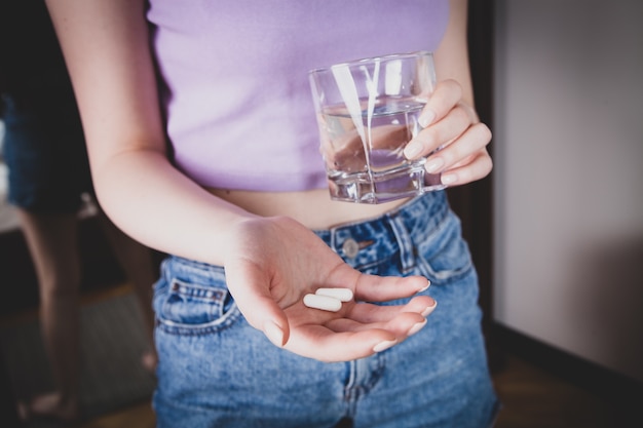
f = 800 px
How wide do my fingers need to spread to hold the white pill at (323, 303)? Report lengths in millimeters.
8 millimeters

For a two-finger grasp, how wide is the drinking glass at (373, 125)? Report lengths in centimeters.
6.8 centimeters

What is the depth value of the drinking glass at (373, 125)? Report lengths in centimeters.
52.2 centimeters

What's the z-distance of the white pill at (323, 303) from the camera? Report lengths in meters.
0.493 meters

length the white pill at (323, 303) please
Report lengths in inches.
0.9 inches

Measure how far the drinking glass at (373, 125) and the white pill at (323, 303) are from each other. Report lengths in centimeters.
12.0 centimeters

